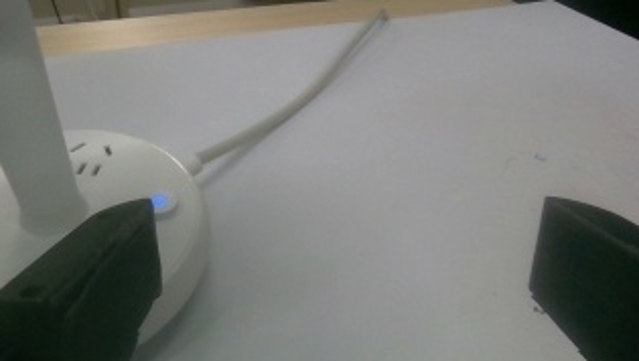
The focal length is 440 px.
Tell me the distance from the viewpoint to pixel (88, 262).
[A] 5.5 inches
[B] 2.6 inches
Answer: B
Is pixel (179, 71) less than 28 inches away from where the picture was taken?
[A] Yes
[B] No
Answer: A
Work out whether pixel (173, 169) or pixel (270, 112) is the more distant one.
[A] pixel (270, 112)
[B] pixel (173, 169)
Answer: A
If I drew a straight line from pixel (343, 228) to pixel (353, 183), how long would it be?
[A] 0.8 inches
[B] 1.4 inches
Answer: B
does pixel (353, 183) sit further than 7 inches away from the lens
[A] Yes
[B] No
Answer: A
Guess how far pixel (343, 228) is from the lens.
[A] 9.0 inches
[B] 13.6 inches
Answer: A
